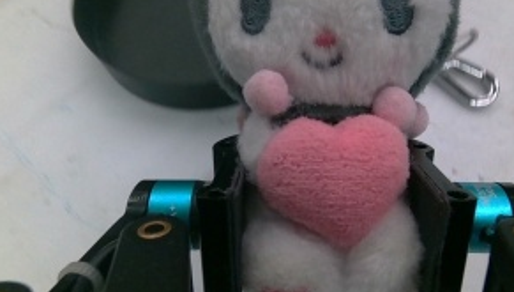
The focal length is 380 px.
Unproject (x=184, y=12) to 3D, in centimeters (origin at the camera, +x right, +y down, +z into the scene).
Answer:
(-4.7, -8.7, 25.3)

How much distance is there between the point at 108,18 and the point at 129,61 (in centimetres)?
3.6

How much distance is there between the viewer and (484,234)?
0.076 m

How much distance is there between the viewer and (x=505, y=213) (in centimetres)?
7.7

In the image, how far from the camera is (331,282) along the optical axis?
3.17 inches

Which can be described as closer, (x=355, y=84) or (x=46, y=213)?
(x=355, y=84)

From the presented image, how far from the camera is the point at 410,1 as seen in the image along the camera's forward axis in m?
0.077

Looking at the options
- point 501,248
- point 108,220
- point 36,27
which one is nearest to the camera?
point 501,248

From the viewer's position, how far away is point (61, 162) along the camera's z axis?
220 millimetres

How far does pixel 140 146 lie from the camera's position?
0.720 feet

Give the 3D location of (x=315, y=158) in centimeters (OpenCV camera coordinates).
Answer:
(1.2, 0.2, 7.6)

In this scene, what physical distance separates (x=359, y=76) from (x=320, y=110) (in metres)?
0.011

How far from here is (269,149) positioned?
80 mm

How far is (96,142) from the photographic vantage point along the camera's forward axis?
8.79 inches

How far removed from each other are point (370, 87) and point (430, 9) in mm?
20

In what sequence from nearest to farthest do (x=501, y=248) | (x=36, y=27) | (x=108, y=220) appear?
(x=501, y=248) → (x=108, y=220) → (x=36, y=27)

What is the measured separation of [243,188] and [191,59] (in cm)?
16.8

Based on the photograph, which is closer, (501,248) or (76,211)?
(501,248)

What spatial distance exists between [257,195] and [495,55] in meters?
0.208

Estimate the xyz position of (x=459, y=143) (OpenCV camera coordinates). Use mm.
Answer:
(111, -1, 202)

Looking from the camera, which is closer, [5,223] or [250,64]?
[250,64]

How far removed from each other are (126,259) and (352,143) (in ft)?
0.153

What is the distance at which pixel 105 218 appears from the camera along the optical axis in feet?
0.670
